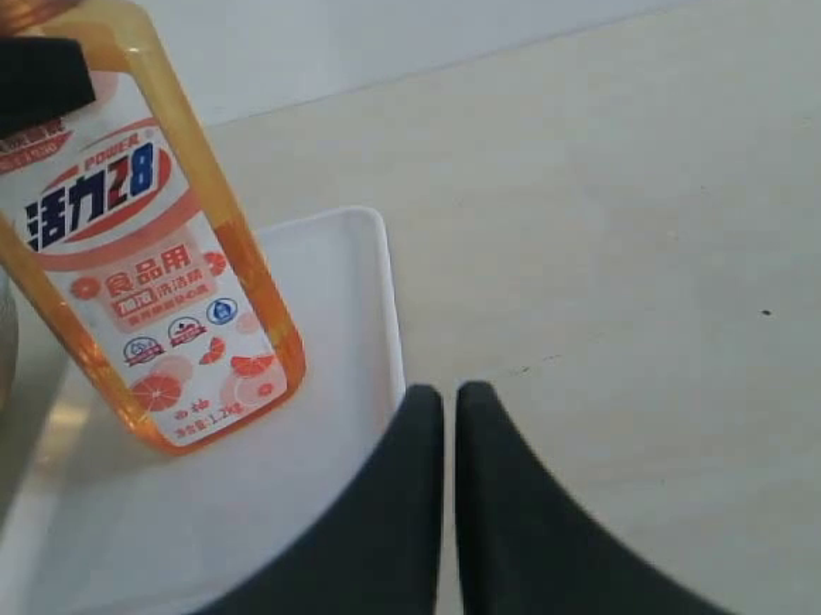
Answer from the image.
To be level with the white tray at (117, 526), the gripper must still advance 0.162 m.
Lining the jaws up with the white tray requires a translation of 0.152 m to the left and 0.166 m down.
Looking down the gripper's axis, the fingertips are behind the bottle by 0.168 m.
Relative to the jaws, the side-to-side position of the bottle is 0.129 m to the left.
